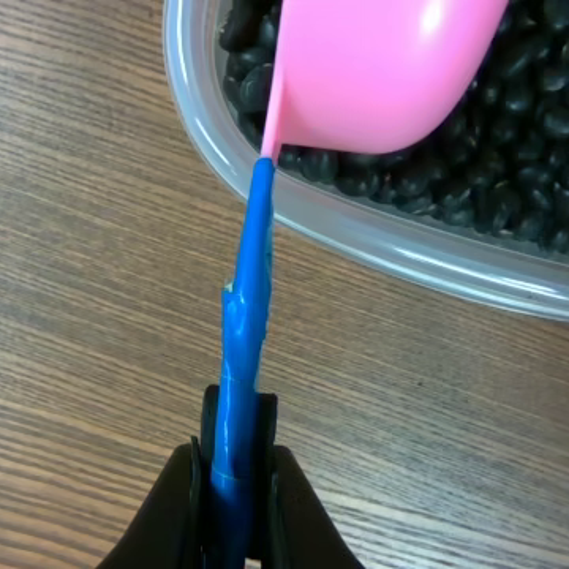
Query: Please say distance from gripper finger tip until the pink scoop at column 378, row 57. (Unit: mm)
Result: 91 millimeters
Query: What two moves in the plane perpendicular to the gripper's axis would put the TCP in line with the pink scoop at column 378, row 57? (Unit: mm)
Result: right 31 millimeters / up 70 millimeters
